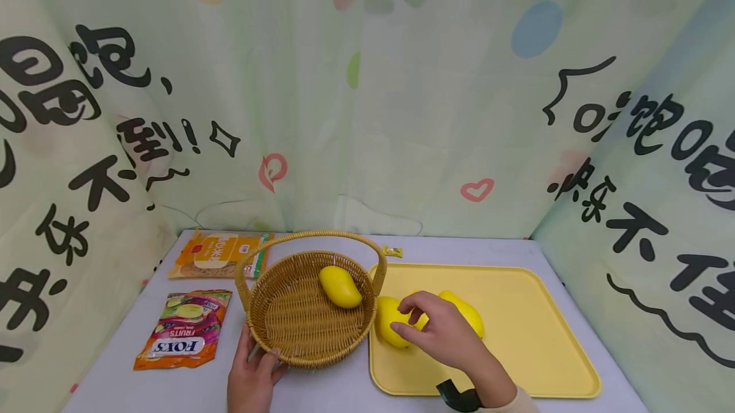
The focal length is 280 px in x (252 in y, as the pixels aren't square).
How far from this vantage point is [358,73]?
1.694 ft

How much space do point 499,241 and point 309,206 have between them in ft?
1.830

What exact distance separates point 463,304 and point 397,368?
7.56 inches

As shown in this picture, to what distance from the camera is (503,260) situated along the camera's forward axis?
0.759 metres

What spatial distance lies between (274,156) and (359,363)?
0.522 metres

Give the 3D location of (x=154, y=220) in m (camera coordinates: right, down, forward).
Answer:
(-0.460, 0.036, 0.633)

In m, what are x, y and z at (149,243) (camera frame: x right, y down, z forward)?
(-0.468, 0.094, 0.629)

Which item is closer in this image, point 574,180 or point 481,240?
point 574,180

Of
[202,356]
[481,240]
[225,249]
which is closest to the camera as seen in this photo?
[202,356]

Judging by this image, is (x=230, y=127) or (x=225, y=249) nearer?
(x=230, y=127)

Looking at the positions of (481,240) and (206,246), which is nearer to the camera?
(206,246)

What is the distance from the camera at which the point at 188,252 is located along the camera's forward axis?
2.239ft

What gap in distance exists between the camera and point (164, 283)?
64.5cm

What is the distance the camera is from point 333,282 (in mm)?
612

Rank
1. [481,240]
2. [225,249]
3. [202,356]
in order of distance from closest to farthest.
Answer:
[202,356]
[225,249]
[481,240]

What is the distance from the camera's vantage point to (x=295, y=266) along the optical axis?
65.1cm

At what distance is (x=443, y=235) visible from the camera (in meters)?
0.809

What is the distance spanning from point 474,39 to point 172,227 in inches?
31.36

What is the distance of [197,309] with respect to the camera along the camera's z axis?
0.570 metres

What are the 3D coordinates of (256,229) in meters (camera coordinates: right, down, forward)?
(-0.281, 0.072, 0.774)

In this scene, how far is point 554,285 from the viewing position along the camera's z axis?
0.702 meters

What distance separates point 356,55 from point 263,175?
0.329m

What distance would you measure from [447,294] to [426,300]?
22.4 centimetres
